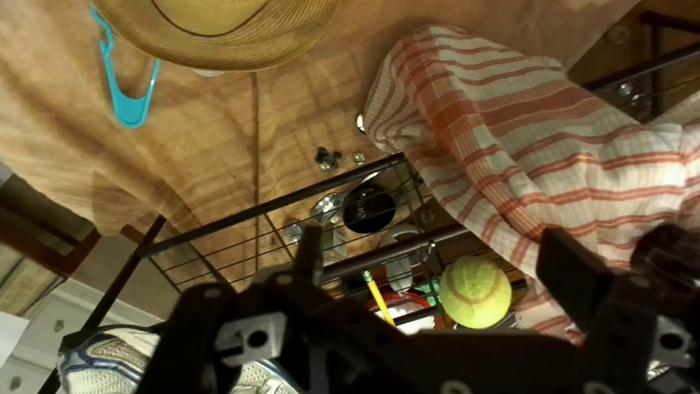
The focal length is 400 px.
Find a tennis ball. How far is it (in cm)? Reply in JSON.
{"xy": [475, 292], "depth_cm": 33.7}
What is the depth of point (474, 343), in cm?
9.2
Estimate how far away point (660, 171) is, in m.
0.324
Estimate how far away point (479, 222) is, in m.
0.332
